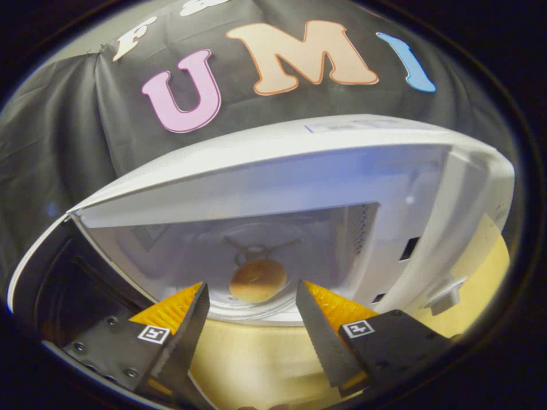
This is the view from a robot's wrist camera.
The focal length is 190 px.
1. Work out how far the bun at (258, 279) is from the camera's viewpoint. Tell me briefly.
The bun at (258, 279) has a depth from the camera of 22.2 centimetres.
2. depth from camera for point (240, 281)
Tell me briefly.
Seen from the camera, point (240, 281) lies at a depth of 22.2 centimetres.
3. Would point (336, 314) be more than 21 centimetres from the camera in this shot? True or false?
False
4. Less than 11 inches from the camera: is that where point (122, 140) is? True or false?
False
